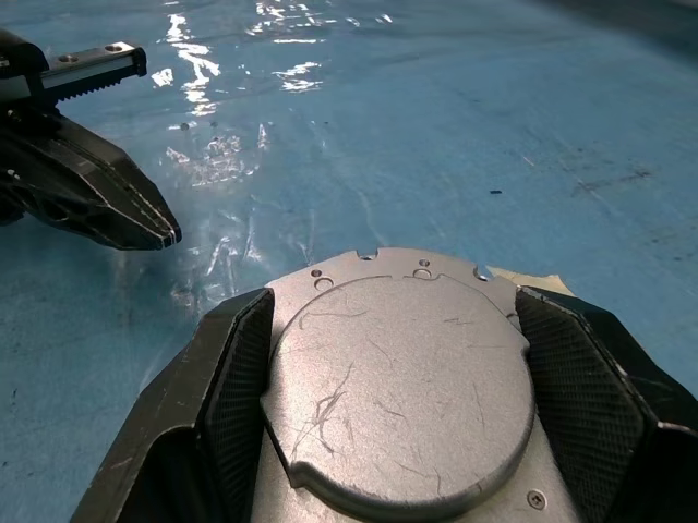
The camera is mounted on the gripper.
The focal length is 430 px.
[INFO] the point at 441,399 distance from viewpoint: 0.082 m
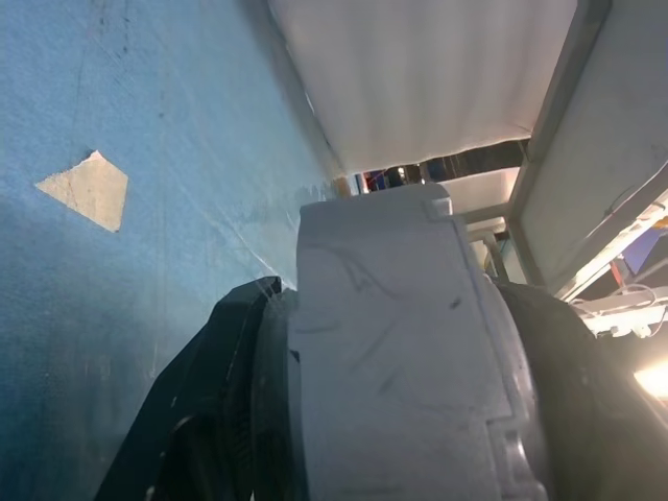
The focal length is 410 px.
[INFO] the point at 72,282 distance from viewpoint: 0.111 m
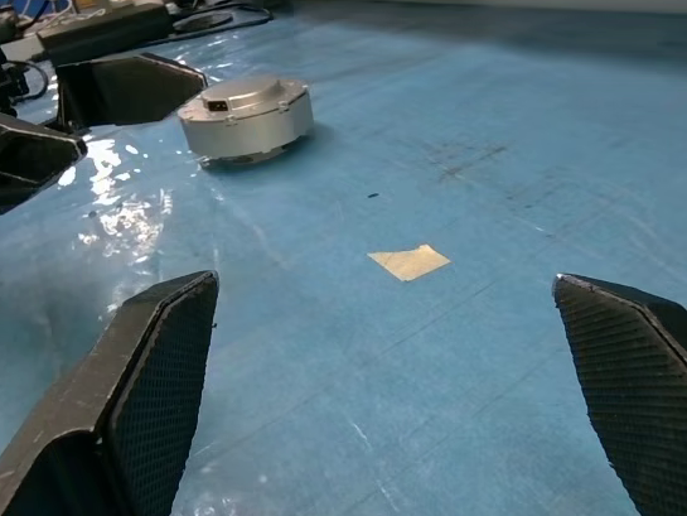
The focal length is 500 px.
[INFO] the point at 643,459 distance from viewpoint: 0.076 m
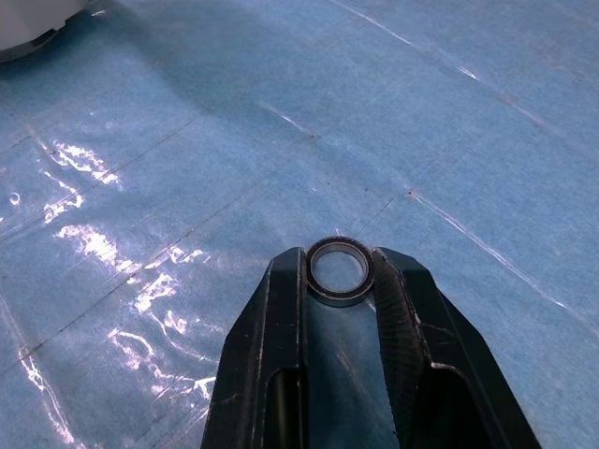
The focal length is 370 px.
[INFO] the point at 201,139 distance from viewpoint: 0.135 m
